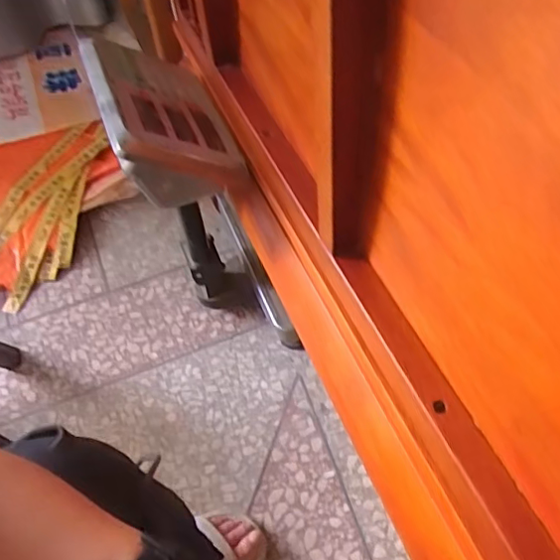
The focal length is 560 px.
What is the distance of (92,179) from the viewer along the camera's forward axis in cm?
111.1

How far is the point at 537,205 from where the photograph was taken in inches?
10.39

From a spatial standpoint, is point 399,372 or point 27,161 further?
point 27,161

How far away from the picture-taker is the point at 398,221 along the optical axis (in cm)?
41.7

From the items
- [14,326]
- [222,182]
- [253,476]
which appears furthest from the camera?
[14,326]

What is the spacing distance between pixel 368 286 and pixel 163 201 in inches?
10.75

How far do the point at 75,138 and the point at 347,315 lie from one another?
2.997 ft

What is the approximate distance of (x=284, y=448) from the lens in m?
0.802

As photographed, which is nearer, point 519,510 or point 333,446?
point 519,510

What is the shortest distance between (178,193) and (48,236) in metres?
0.540

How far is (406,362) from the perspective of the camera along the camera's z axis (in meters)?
0.424

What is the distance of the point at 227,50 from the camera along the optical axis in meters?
0.813

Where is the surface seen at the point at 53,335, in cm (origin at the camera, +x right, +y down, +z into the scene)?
(-38.5, 9.4, 95.2)

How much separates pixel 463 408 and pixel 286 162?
0.317 metres

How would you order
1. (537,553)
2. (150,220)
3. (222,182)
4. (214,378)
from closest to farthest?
(537,553) < (222,182) < (214,378) < (150,220)

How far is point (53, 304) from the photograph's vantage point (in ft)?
3.249

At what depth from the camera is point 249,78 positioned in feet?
2.019

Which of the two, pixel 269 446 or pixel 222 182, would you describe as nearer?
pixel 222 182

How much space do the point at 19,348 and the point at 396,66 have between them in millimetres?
808

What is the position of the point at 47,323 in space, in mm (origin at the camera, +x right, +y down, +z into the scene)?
(-401, 74, 965)

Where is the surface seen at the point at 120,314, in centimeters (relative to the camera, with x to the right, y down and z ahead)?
(-27.2, 5.9, 95.8)

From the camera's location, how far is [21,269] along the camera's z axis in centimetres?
101.6

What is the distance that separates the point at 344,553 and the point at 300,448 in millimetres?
148
